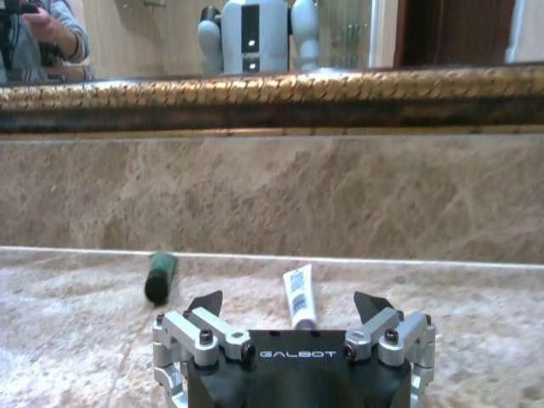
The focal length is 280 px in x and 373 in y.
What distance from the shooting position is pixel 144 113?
1.189 ft

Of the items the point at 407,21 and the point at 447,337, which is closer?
the point at 447,337

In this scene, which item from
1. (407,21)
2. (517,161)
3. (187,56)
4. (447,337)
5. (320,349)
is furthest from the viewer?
(187,56)

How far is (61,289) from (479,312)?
461 mm

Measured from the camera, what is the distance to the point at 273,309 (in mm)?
287

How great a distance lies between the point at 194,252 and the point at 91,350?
0.544ft

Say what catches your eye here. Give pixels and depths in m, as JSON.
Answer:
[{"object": "small white tube", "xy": [299, 296], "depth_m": 0.268}, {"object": "short green stick", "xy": [160, 275], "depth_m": 0.295}, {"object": "marble backsplash", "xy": [272, 195], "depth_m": 0.366}]

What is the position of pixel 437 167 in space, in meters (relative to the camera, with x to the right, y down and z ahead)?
(0.200, -0.039, 0.339)

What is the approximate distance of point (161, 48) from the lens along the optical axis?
8.623 feet

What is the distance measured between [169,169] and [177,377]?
0.26m

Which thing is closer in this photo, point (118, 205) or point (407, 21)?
point (118, 205)

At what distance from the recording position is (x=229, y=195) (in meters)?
0.37

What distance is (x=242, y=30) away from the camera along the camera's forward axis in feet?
3.66

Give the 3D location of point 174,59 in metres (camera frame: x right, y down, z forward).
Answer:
(-0.971, -1.100, 2.679)

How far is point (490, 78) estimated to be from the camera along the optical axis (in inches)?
11.89

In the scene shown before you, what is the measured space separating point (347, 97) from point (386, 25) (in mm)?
1720

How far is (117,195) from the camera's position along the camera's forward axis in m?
0.39

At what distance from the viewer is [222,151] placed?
363mm
